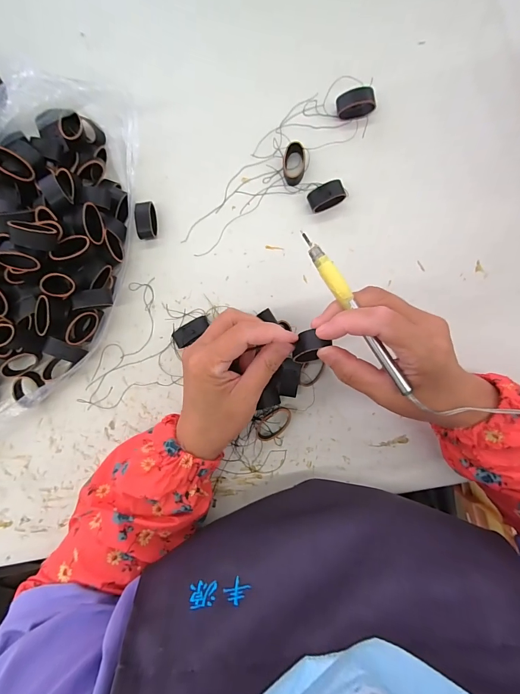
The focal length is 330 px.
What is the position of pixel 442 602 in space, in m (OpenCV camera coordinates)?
(0.108, 0.151, 0.197)

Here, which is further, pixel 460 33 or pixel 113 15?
pixel 113 15

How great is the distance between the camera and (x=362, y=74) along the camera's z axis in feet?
1.17

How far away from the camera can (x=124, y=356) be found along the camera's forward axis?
37.0 cm

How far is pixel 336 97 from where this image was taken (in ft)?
1.17

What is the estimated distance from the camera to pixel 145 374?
36.9 centimetres

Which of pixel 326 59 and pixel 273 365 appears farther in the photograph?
pixel 326 59

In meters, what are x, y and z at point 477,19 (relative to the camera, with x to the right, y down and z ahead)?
(0.226, -0.339, 0.344)

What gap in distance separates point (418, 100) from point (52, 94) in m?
0.37

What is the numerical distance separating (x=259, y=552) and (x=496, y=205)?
0.39m

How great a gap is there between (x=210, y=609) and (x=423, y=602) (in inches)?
5.08

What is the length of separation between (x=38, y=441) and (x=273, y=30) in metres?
0.54

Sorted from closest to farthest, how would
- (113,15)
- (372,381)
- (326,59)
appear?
(372,381), (326,59), (113,15)

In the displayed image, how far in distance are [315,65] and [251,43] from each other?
86mm

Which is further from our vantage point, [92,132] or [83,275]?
[92,132]

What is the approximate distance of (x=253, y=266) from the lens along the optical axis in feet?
1.20

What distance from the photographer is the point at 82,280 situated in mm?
340

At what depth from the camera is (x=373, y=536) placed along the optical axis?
23.6 cm

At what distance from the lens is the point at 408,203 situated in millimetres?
350

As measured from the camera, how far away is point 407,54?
35.3cm

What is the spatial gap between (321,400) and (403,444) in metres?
0.09

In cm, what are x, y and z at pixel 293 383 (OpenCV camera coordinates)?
(3.4, 3.7, 34.2)

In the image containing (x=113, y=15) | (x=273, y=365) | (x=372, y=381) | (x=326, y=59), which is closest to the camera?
(x=372, y=381)
